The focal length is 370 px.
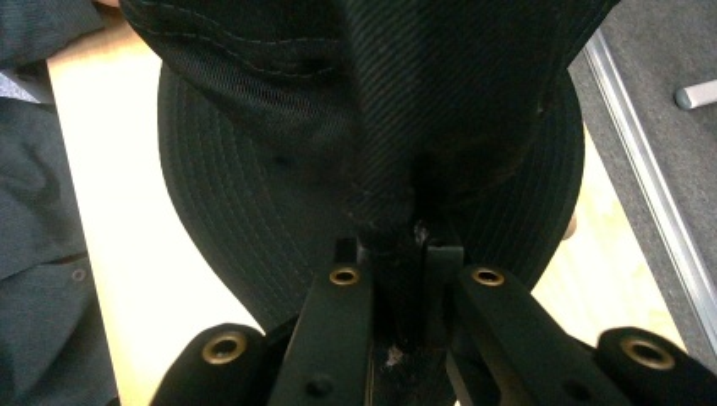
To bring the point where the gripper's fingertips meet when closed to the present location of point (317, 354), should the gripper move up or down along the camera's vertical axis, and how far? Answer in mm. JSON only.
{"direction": "down", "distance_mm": 17}

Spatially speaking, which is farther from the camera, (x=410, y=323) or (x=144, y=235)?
(x=144, y=235)

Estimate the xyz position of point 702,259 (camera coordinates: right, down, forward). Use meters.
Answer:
(1.015, 0.168, 1.076)

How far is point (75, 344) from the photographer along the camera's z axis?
39.9cm

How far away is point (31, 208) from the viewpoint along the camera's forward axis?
1.333 ft

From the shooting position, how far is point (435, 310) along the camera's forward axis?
0.278 feet

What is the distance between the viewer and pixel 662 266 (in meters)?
1.070

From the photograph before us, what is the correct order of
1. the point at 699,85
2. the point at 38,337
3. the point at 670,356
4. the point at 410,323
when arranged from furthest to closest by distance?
1. the point at 699,85
2. the point at 38,337
3. the point at 410,323
4. the point at 670,356

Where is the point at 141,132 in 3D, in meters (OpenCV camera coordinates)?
(-0.253, -0.082, 0.427)

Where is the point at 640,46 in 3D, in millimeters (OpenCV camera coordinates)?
(908, -502, 1173)

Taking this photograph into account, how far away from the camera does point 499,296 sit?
7.0 centimetres

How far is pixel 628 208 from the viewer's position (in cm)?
108.9

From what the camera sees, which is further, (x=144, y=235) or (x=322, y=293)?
(x=144, y=235)

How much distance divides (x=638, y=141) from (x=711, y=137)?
0.241 m

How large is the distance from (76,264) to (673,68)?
160.8cm

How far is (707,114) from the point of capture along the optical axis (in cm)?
115.6

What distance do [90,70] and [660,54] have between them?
4.995ft

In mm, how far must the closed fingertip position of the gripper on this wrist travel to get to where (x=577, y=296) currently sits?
410

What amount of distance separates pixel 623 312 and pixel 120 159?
60.9cm

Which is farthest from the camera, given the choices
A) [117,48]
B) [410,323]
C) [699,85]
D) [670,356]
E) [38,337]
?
[699,85]

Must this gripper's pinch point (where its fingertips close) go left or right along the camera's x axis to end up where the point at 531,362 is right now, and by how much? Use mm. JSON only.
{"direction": "right", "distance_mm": 17}

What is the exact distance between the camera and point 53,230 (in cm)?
40.9

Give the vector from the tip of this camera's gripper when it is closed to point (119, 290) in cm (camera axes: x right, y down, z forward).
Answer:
(-26.8, 8.8, 28.4)

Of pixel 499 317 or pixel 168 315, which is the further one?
pixel 168 315

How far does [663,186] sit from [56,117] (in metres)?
1.465

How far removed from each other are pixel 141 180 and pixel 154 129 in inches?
2.44

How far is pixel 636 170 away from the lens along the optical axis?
1109 millimetres
